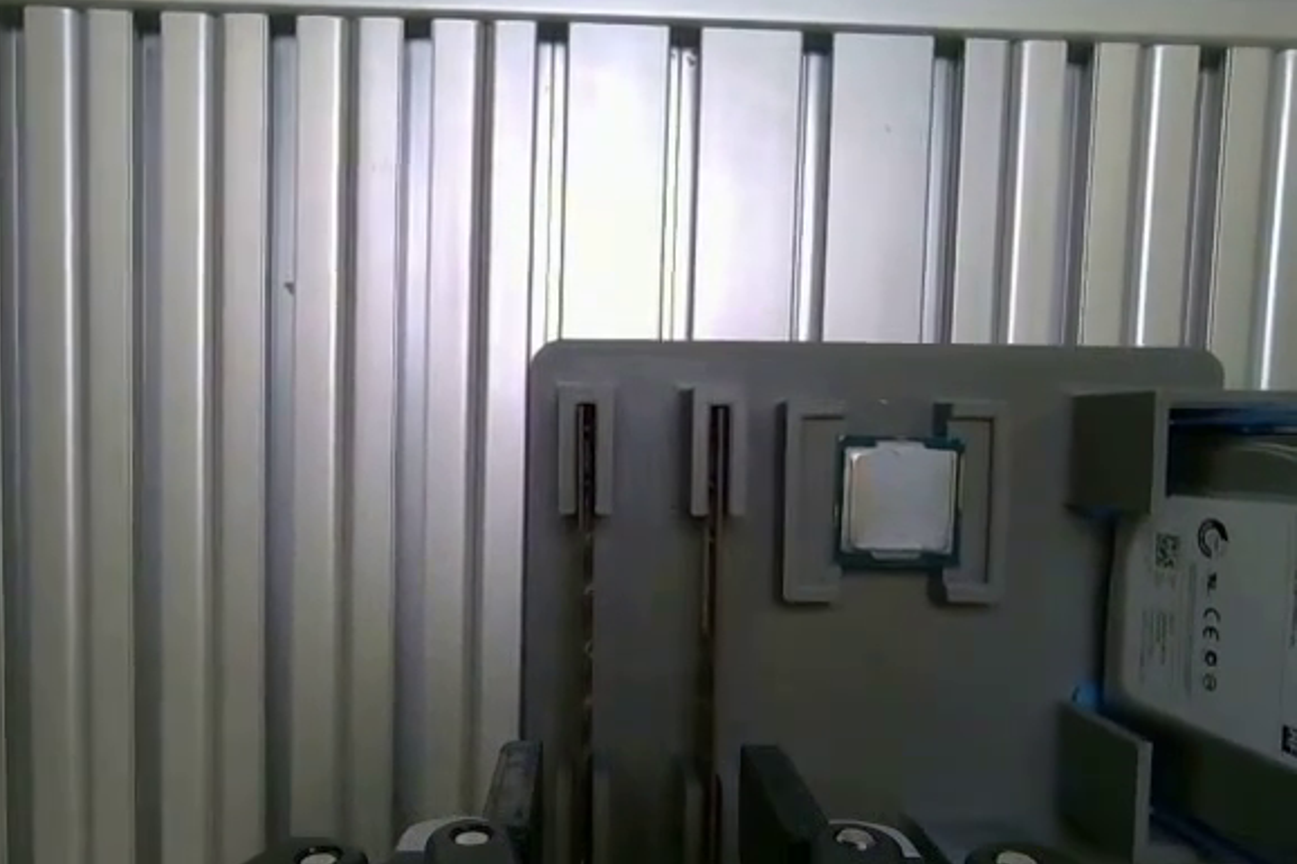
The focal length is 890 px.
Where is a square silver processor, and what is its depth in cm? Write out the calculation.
Location: (900, 485)
Edges: (897, 558), (902, 441)
Size in the image = √((902 − 897)² + (558 − 441)²) = 117 px
Physical size ≈ 3.3 cm
Distance = focal length × physical size ÷ size in the image = 890 × 3.3 ÷ 117 = 25.1 cm
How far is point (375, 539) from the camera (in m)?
0.266
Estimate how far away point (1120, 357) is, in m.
0.260
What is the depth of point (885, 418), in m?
0.256
